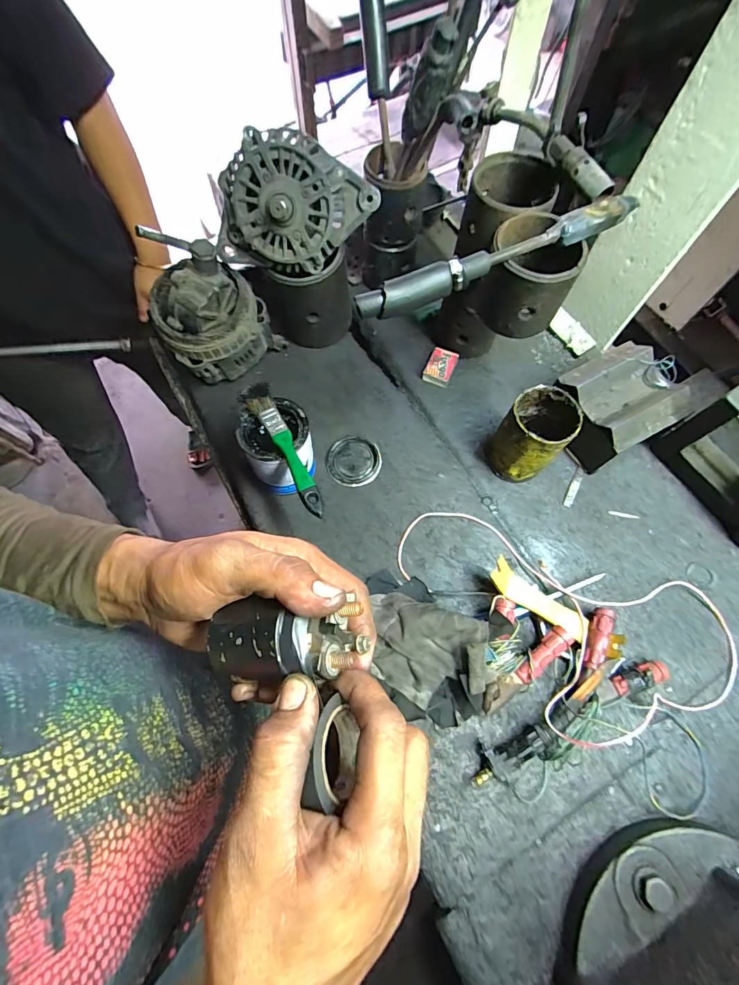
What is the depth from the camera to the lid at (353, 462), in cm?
57.1
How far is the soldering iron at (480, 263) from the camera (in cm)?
37.5
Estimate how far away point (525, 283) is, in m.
0.382
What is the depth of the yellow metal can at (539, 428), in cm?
51.3
